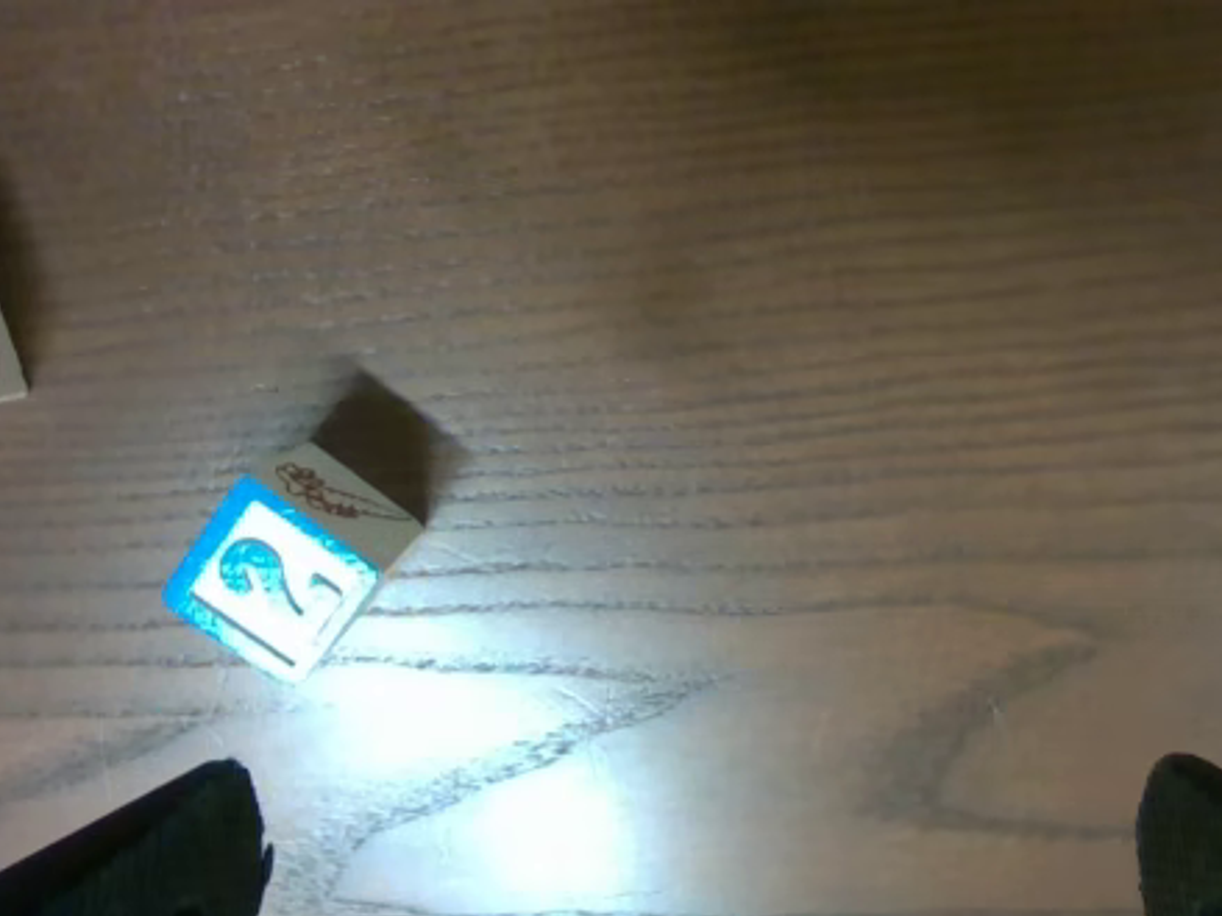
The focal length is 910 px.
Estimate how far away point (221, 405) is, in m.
0.18
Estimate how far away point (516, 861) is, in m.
0.21
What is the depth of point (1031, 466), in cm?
18.7
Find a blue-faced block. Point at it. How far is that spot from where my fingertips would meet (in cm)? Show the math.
Where the fingertips would meet: at (685, 829), depth ≈ 9.5 cm
Blue-faced block: at (271, 586), depth ≈ 15.7 cm
Forward = object depth - fingertip depth = 15.7 - 9.5 = 6.2 cm
Right of the fingertips ≈ -7.2 cm
Down from the fingertips ≈ -1.9 cm
Distance = √(forward² + right² + down²) = √(6.2² + (-7.2)² + (-1.9)²) = 9.7 cm
